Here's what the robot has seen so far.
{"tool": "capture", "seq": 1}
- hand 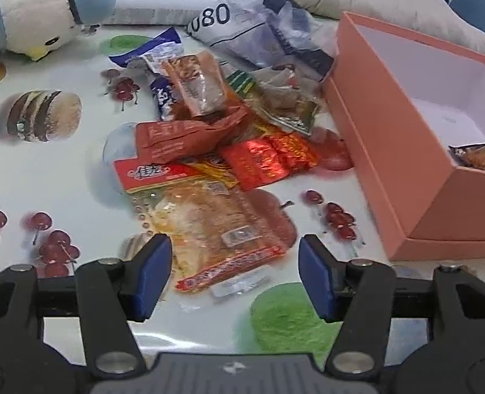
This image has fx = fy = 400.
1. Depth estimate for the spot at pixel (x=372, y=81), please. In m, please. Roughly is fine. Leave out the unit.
0.42
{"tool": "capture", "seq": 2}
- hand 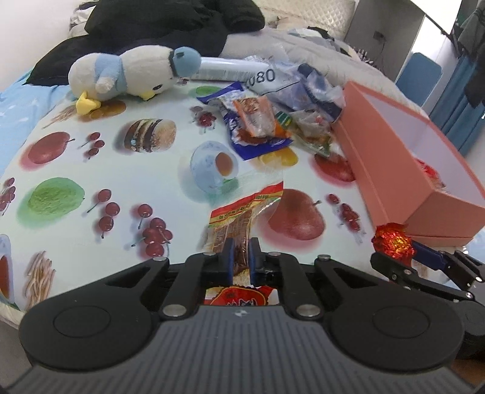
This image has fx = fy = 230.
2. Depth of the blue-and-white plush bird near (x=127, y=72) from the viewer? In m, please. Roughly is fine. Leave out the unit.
0.33
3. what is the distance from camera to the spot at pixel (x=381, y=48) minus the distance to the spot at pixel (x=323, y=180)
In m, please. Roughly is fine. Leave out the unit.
1.16
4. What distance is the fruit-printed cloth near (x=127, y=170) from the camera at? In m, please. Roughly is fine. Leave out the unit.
0.27
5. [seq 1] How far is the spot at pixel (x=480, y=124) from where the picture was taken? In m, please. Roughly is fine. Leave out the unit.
0.60
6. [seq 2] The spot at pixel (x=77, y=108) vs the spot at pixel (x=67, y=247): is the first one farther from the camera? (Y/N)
Y
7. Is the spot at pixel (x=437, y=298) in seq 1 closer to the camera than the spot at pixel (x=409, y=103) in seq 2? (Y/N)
Y
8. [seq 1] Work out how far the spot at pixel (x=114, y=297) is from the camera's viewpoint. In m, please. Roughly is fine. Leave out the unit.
0.08
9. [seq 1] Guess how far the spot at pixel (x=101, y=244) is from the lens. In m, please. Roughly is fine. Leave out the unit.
0.30
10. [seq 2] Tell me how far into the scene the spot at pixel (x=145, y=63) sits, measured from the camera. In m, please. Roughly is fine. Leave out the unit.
0.33
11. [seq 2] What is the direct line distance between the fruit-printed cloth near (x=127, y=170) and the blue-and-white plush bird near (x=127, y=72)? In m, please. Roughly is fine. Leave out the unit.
0.20
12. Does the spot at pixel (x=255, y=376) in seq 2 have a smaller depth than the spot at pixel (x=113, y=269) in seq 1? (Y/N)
Y
